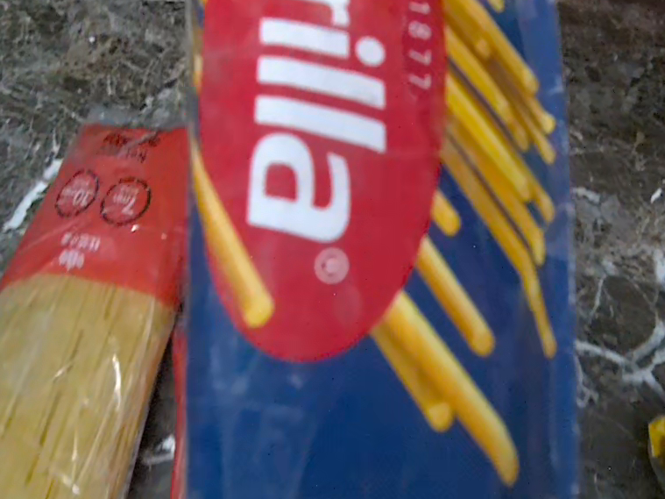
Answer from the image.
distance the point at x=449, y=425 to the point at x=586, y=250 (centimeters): 23.8
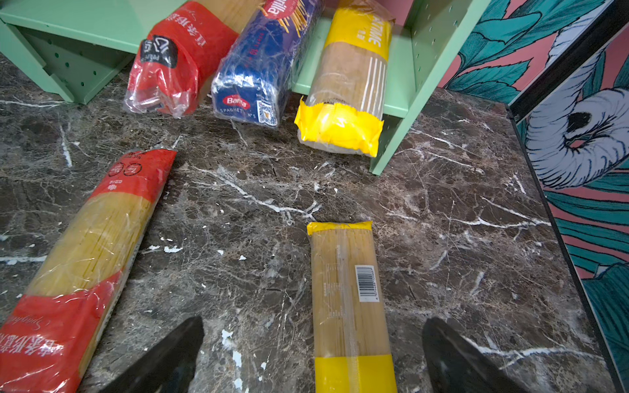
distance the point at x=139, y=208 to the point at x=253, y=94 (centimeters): 19.2
